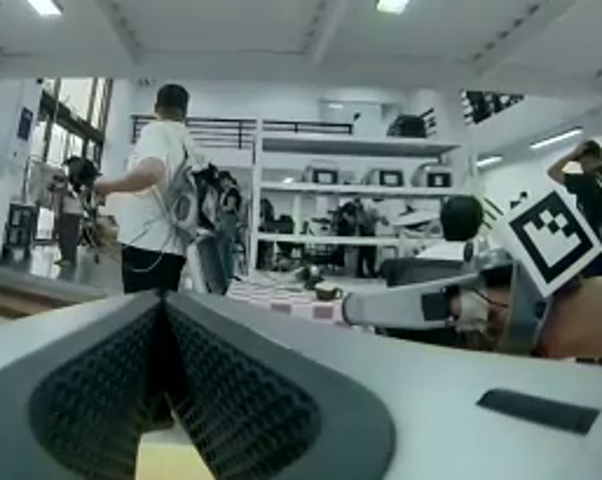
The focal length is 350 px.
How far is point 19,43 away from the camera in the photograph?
279.2cm

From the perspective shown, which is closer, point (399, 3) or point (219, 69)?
point (399, 3)

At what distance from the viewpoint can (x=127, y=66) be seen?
3.393m

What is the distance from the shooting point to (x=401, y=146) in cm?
354.1

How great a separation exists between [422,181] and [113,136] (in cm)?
506.1

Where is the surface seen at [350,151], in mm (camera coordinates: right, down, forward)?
(511, -856, 3587)

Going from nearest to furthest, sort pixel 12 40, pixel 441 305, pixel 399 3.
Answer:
pixel 441 305
pixel 399 3
pixel 12 40

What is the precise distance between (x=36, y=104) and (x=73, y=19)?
2608mm

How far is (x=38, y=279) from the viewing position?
3.147 metres

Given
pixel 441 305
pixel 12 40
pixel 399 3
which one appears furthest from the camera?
pixel 12 40

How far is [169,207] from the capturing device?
5.543 ft

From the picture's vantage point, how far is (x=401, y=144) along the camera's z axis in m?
3.447

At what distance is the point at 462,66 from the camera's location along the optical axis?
4.124 m

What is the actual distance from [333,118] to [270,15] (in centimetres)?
340.3

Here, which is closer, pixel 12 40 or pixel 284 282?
pixel 284 282

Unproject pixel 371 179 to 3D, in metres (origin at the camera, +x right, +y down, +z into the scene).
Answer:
(0.702, -0.575, 3.629)

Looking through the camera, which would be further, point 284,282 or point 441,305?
point 284,282

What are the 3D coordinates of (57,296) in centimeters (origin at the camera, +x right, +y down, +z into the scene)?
(-237.2, 72.1, 311.5)

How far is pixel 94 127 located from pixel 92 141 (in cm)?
36.6

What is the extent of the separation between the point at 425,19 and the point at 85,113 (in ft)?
18.026

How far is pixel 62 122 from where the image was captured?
4916 mm

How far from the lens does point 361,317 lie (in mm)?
317

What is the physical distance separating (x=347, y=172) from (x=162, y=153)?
8.017 feet
